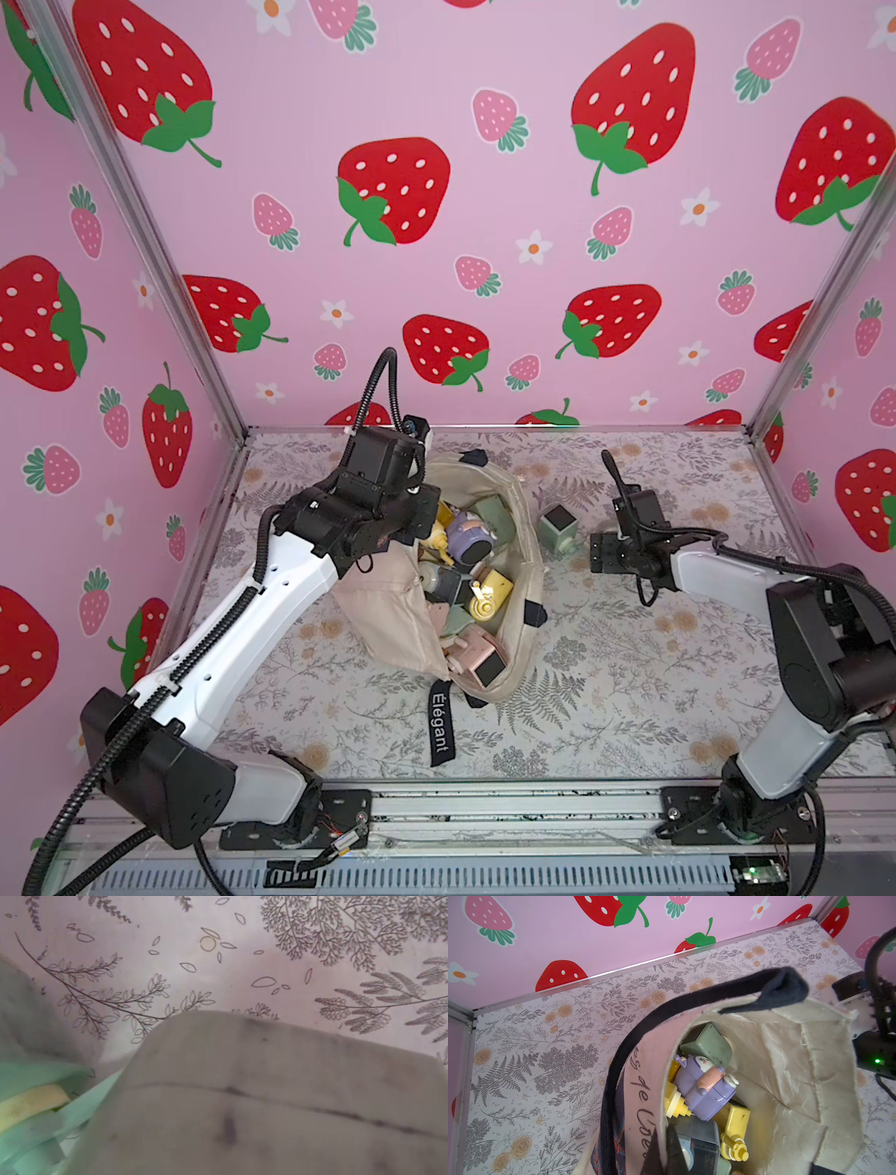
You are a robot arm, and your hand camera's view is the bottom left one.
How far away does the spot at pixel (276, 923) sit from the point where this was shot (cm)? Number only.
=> 15.0
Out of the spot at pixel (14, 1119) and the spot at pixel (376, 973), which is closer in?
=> spot at pixel (14, 1119)
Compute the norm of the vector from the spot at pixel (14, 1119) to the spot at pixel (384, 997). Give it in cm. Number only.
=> 15.1
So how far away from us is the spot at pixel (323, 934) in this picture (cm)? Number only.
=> 14.6
